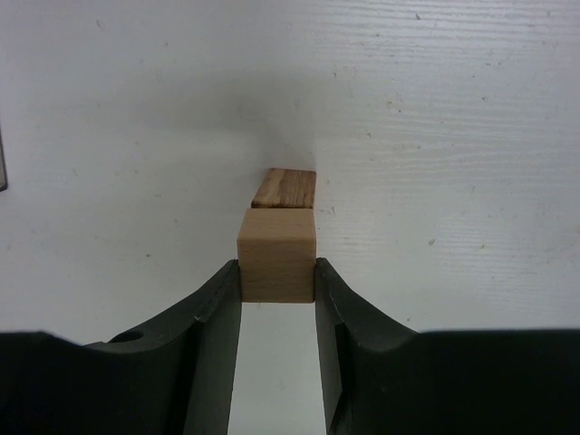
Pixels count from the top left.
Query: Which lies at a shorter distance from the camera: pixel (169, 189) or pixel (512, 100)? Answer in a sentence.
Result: It's pixel (512, 100).
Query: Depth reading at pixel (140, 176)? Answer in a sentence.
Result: I'd say 23.3 centimetres.
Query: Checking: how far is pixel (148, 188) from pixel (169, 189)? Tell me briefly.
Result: 1.4 centimetres
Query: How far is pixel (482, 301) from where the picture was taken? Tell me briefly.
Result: Depth: 24.6 centimetres.
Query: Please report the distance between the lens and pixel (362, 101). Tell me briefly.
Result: About 20.1 centimetres from the camera.
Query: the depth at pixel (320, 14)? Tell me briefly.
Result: About 18.5 centimetres.
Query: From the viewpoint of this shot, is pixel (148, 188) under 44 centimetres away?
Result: Yep.
